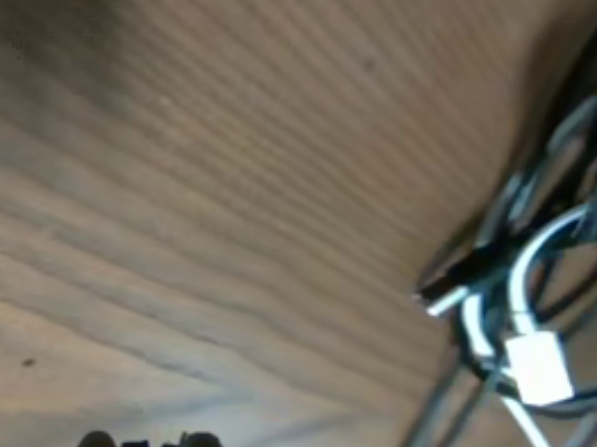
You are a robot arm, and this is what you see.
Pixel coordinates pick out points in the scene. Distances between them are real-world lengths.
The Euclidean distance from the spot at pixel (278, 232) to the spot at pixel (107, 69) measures 7.4 centimetres.
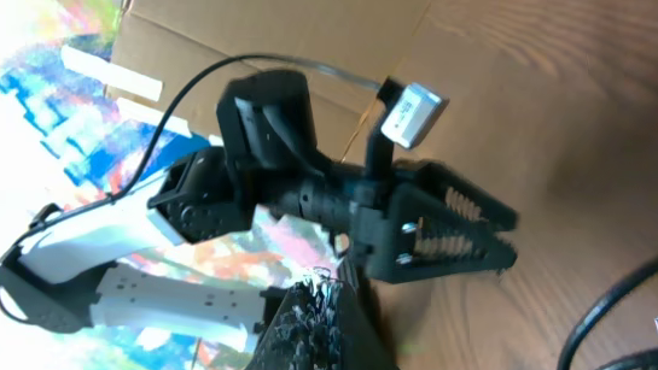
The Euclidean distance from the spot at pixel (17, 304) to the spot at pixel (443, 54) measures 70.3 centimetres.
